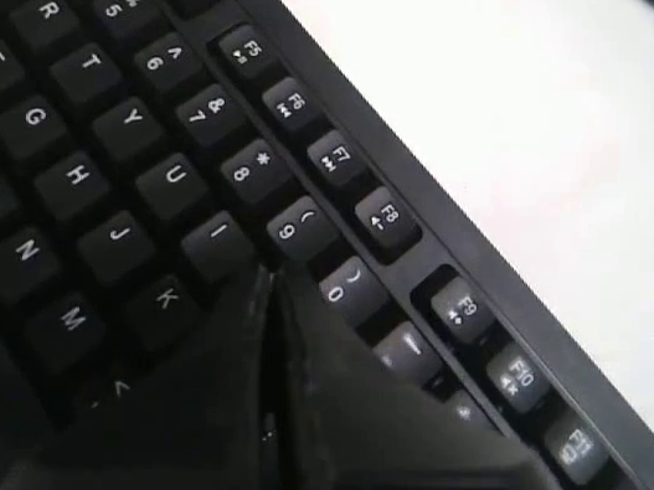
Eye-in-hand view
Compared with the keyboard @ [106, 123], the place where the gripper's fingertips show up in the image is lower.
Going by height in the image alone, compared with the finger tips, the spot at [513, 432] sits lower.
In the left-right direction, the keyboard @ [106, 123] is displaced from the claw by 40mm left.
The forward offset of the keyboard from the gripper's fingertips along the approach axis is 48mm.
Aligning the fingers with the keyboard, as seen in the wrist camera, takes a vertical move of 30mm up.
